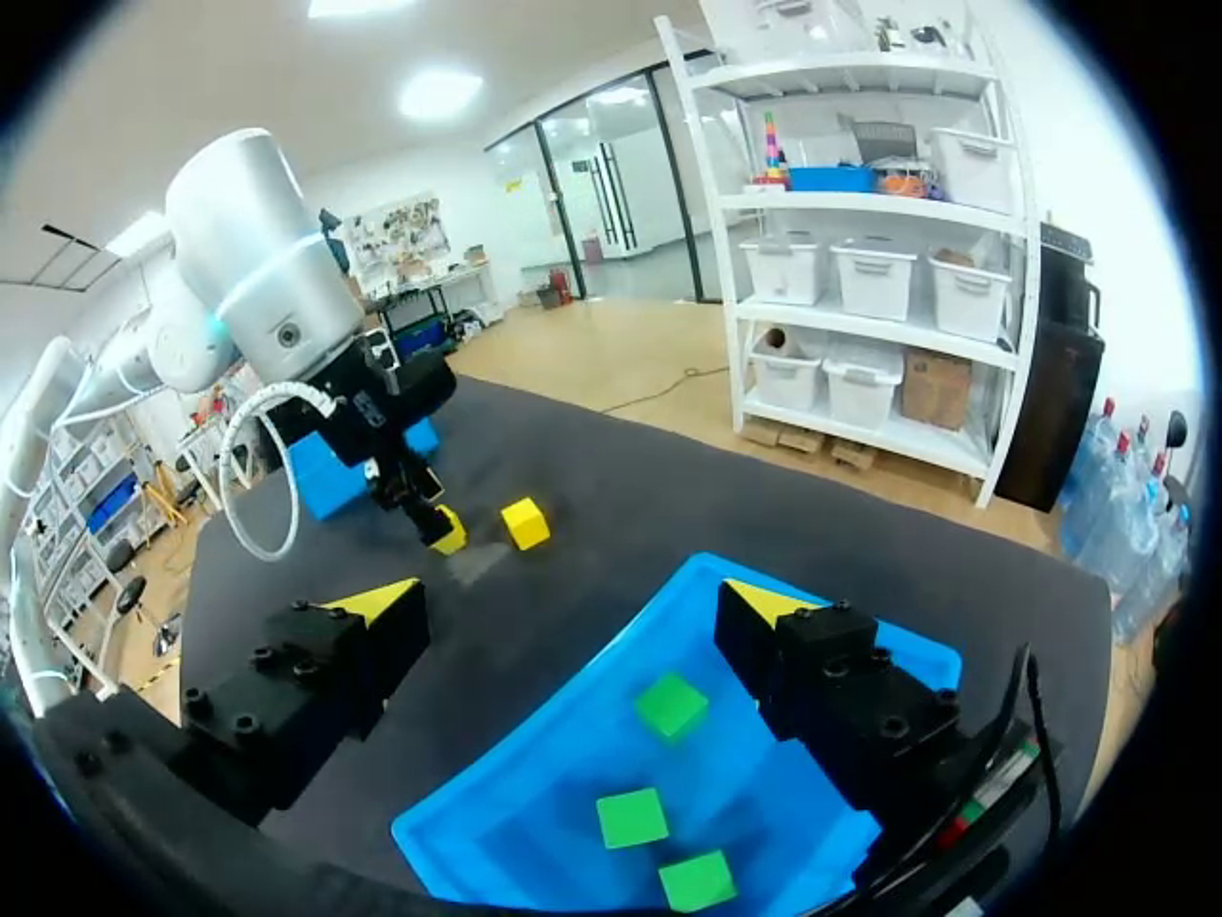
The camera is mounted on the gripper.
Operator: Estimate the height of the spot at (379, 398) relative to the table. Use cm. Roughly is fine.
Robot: Roughly 18 centimeters
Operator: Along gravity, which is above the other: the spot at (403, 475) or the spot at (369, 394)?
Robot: The spot at (369, 394)
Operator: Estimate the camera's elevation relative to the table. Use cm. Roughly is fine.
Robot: Roughly 25 centimeters
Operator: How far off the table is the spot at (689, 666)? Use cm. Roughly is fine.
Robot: Roughly 0 centimeters
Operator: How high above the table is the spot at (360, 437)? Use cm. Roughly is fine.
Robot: Roughly 16 centimeters
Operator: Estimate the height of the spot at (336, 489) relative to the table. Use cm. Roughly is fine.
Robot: Roughly 3 centimeters
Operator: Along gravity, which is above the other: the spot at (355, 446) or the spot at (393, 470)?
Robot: The spot at (355, 446)
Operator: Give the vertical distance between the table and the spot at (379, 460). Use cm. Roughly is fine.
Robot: Roughly 13 centimeters
